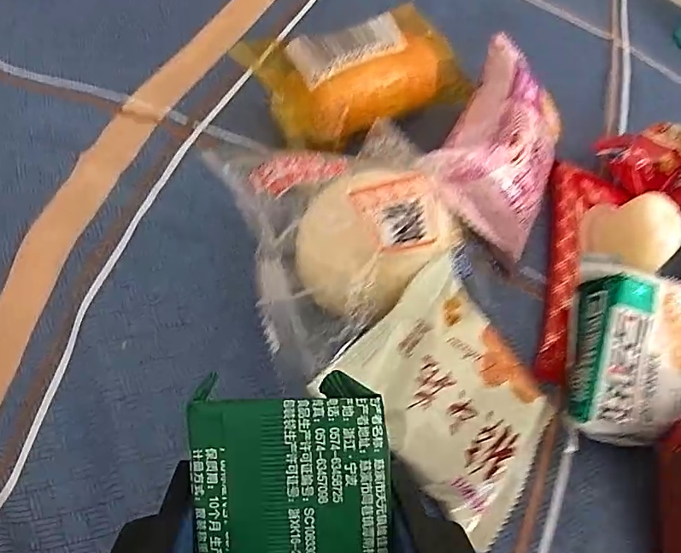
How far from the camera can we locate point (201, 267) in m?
0.207

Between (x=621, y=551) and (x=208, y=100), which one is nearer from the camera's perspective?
(x=621, y=551)

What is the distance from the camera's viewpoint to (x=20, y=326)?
18.6 cm

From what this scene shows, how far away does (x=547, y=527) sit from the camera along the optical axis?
0.574 ft

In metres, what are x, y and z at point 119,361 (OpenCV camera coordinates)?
(-0.084, 0.031, 0.185)

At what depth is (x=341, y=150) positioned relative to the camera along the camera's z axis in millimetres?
219

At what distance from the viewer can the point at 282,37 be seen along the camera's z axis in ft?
0.904

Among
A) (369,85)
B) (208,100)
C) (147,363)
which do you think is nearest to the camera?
(147,363)

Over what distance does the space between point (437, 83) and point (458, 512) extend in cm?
18.5

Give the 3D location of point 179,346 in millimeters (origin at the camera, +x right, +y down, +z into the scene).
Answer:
(-61, 26, 191)

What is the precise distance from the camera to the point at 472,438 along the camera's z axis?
0.166 metres

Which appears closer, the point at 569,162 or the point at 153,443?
the point at 153,443

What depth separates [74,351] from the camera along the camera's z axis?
18.5 cm

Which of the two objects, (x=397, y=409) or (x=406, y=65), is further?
(x=406, y=65)

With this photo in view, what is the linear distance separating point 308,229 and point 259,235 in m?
0.016

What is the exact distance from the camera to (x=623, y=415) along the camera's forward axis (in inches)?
6.80

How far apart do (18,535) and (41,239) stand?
126 mm

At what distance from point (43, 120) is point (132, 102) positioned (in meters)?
0.050

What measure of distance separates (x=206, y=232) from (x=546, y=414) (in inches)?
6.19

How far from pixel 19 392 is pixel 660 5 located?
1.842 feet

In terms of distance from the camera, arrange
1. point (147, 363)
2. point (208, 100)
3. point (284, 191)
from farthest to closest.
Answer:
1. point (208, 100)
2. point (147, 363)
3. point (284, 191)

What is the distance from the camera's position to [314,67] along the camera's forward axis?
0.206m

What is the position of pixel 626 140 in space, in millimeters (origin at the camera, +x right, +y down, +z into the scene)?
(145, -72, 233)
